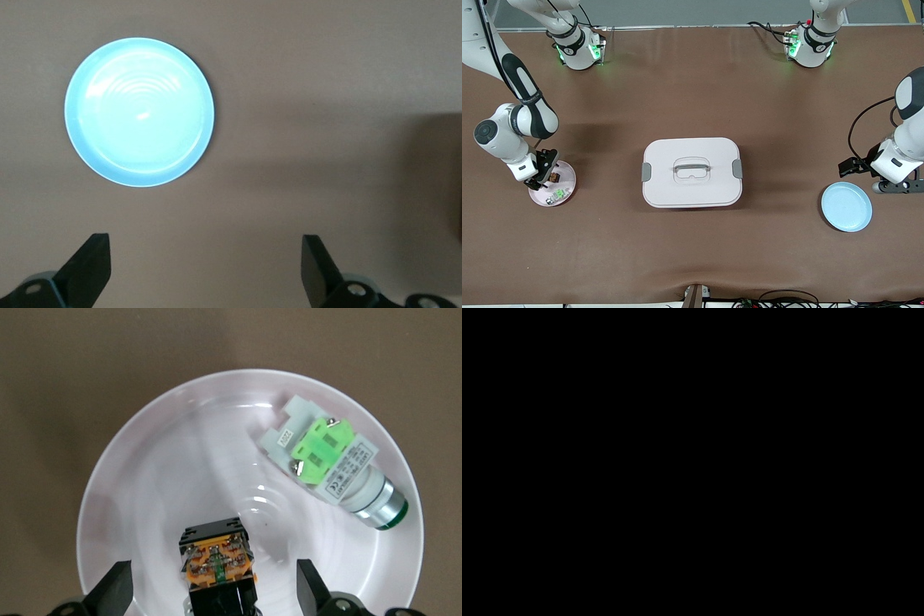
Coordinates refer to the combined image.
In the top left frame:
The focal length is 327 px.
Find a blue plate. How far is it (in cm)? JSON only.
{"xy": [139, 112], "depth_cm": 41.7}
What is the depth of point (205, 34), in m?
0.41
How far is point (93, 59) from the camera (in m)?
0.40
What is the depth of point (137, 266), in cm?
44.4
